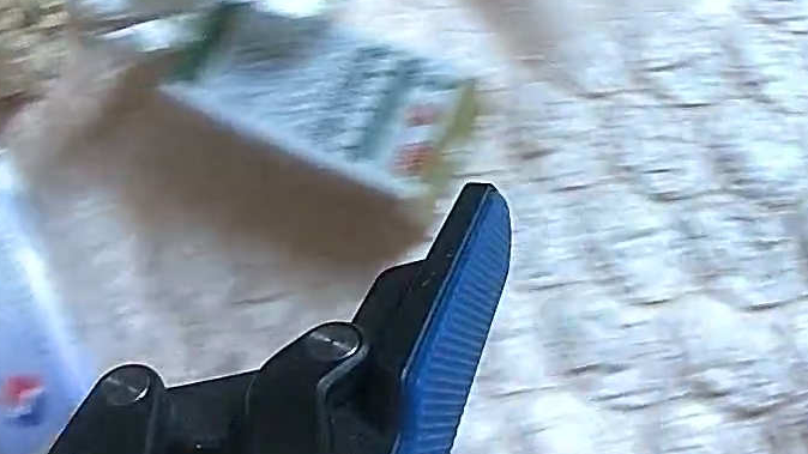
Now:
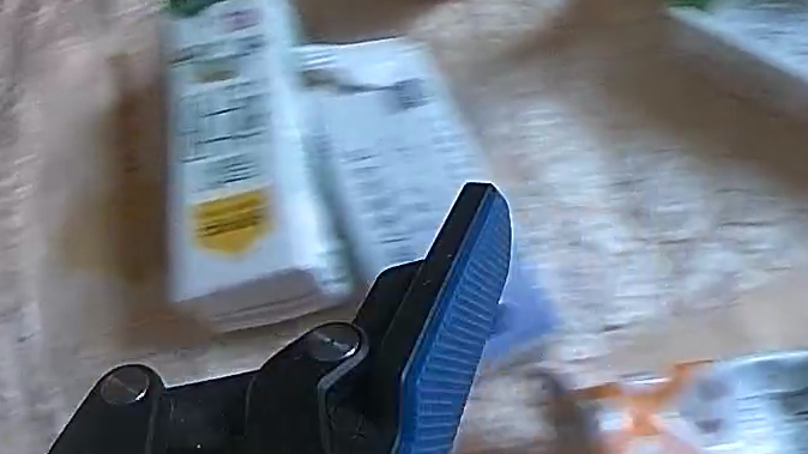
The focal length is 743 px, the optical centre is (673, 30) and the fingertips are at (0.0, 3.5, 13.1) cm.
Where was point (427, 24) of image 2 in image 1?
[14, 127]
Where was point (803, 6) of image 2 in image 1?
[289, 60]
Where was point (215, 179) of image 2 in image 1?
out of view
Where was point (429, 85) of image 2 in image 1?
out of view
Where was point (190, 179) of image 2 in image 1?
out of view
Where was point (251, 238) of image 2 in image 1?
out of view
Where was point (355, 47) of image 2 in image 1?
out of view
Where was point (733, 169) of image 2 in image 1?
[246, 243]
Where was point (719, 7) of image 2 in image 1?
[209, 76]
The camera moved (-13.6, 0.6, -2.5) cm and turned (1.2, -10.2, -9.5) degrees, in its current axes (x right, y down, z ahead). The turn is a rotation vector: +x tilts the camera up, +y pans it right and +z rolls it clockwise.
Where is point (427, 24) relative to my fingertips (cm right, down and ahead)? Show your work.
Match in image 1: (14, 127)
Lens distortion: too large to triangulate
Depth by eye ≈ 28.0 cm
Right of the camera ≈ -9.7 cm
Down from the camera ≈ -0.2 cm
From the fingertips = (right, down, depth) − fingertips = (-9.7, -0.2, 28.0) − (0.0, 3.5, 13.1) = (-9.7, -3.7, 14.9) cm
If I closed now, would that point be between the fingertips? no
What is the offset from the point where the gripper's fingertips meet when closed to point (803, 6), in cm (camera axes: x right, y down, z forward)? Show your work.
Match in image 1: (289, 60)
Lens distortion: too large to triangulate
Depth by eye ≈ 27.0 cm
Right of the camera = (x − centre x) × depth ÷ focal length = (803 − 673) × 27.0 ÷ 743 = 4.7 cm
Down from the camera = (y − centre y) × depth ÷ focal length = (6 − 30) × 27.0 ÷ 743 = -0.9 cm
From the fingertips = (right, down, depth) − fingertips = (4.7, -0.9, 27.0) − (0.0, 3.5, 13.1) = (4.7, -4.4, 13.9) cm
If I closed now, would that point be between the fingertips? no
